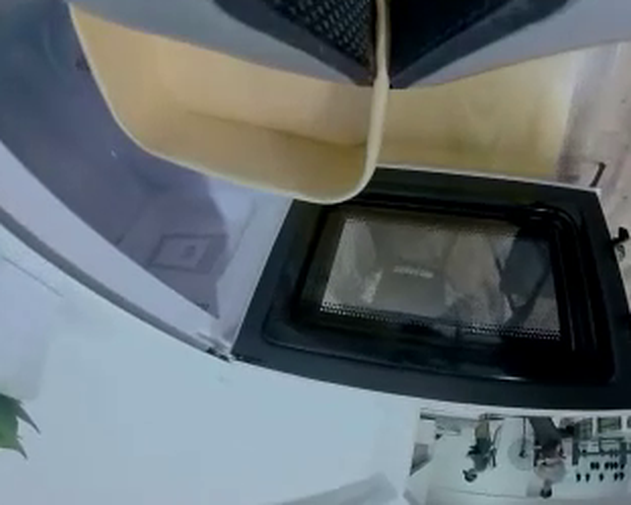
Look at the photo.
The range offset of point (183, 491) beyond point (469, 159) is twenty-eight centimetres.
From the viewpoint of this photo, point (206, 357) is twenty-five centimetres away.
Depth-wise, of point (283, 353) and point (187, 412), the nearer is point (283, 353).
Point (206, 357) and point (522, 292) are twenty-eight centimetres apart.
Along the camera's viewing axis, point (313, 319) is twenty-seven centimetres out.
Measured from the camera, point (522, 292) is twenty-three centimetres away.
